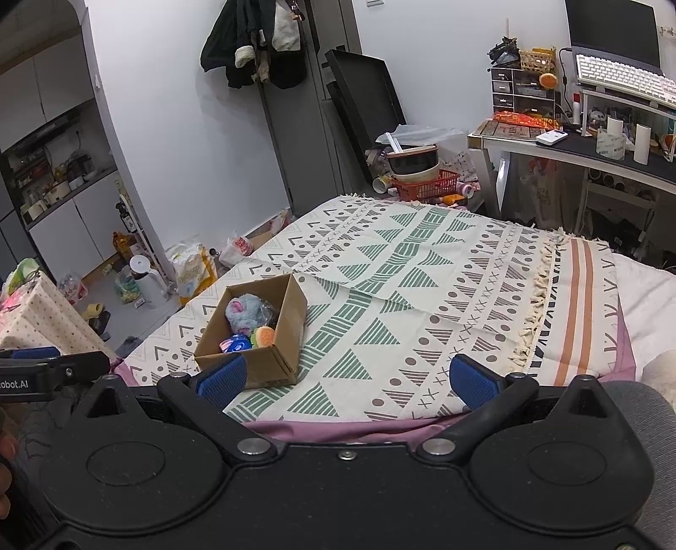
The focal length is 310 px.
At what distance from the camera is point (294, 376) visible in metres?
0.49

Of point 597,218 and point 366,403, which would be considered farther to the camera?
point 597,218

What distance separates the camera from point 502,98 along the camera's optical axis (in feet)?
2.70

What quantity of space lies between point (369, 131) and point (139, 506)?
1128 millimetres

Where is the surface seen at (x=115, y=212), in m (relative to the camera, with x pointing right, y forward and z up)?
(-1.936, 2.079, 0.558)

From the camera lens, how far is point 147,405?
0.07 metres

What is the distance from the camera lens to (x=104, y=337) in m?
1.42

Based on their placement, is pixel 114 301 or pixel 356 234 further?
pixel 114 301

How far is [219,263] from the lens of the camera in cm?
171.2

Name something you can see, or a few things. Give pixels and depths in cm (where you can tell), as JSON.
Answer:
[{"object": "red basket", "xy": [427, 186], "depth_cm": 91.3}, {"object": "white keyboard", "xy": [625, 81]}, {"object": "desk", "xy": [592, 152], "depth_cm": 54.4}]

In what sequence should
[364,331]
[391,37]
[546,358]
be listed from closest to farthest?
[546,358]
[364,331]
[391,37]

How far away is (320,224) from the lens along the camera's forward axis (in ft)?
3.08

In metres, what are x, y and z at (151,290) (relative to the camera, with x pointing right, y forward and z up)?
(-1.085, 1.505, -0.066)

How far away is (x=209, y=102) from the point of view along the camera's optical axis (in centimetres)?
141.2

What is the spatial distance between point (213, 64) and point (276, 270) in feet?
4.06

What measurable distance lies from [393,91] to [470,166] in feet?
1.49

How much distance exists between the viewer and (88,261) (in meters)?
1.99

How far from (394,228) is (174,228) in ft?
4.09
